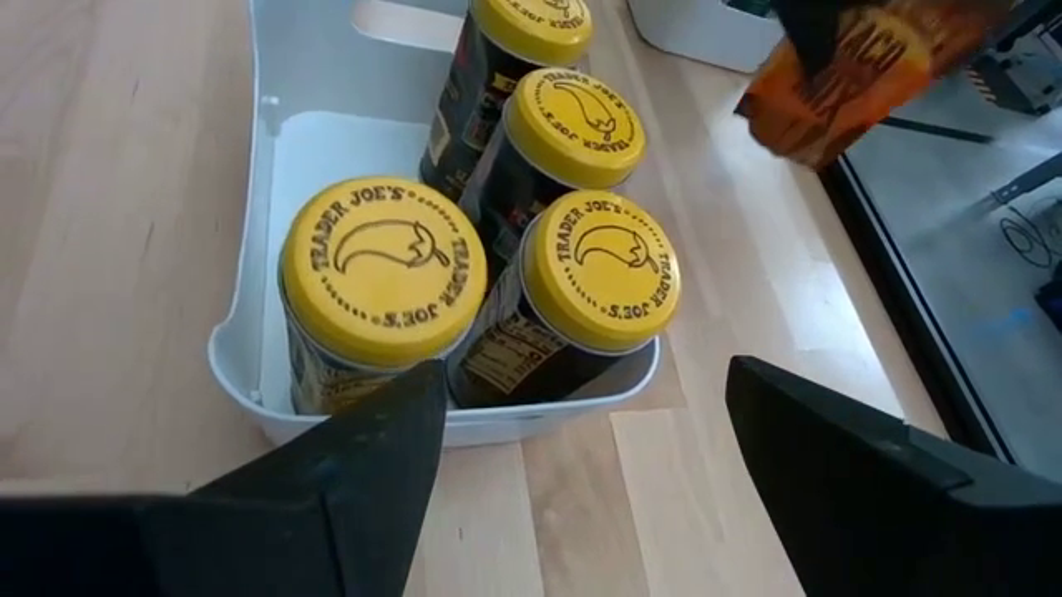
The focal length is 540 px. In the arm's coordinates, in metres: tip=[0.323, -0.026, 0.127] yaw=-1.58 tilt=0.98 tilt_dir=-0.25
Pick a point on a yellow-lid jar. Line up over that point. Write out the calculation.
Yellow-lid jar: pixel (581, 304)
Where the gripper would land: (448, 517)
Error right in the image ~ 0.010 m
Error up in the image ~ 0.034 m
Image right, in the arm's axes = (cos(yaw), sin(yaw)) = (cos(-1.58), sin(-1.58)) = (-0.009, -1.000)
Image up, in the arm's axes = (-sin(yaw), cos(yaw)) = (1.000, -0.009)
Move = error right * image right + error up * image up = 0.010 * (-0.009, -1.000) + 0.034 * (1.000, -0.009) = (0.034, -0.010) m
New position = tip + move = (0.323, -0.026) + (0.034, -0.010) = (0.357, -0.036) m
Length of the move = sqrt(0.034**2 + (-0.010)**2) = 0.035 m
Lined up already (within 0.02 m)? 0.035 >= 0.02, so no
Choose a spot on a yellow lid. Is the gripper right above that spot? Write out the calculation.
Yellow lid: pixel (385, 262)
Where the gripper would land: (448, 517)
Error right in the image ~ -0.042 m
Error up in the image ~ 0.034 m
Image right, in the arm's axes = (cos(yaw), sin(yaw)) = (cos(-1.58), sin(-1.58)) = (-0.009, -1.000)
Image up, in the arm's axes = (-sin(yaw), cos(yaw)) = (1.000, -0.009)
Move = error right * image right + error up * image up = -0.042 * (-0.009, -1.000) + 0.034 * (1.000, -0.009) = (0.034, 0.042) m
New position = tip + move = (0.323, -0.026) + (0.034, 0.042) = (0.357, 0.016) m
Length of the move = sqrt(0.034**2 + 0.042**2) = 0.054 m
Lined up (within 0.02 m)? 0.054 >= 0.02, so no
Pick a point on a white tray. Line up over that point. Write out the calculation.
White tray: pixel (349, 80)
Where the gripper would land: (448, 517)
Error right in the image ~ -0.075 m
Error up in the image ~ 0.194 m
Image right, in the arm's axes = (cos(yaw), sin(yaw)) = (cos(-1.58), sin(-1.58)) = (-0.009, -1.000)
Image up, in the arm's axes = (-sin(yaw), cos(yaw)) = (1.000, -0.009)
Move = error right * image right + error up * image up = -0.075 * (-0.009, -1.000) + 0.194 * (1.000, -0.009) = (0.195, 0.073) m
New position = tip + move = (0.323, -0.026) + (0.195, 0.073) = (0.518, 0.047) m
Length of the move = sqrt(0.195**2 + 0.073**2) = 0.208 m
Lined up already (within 0.02 m)? 0.208 >= 0.02, so no
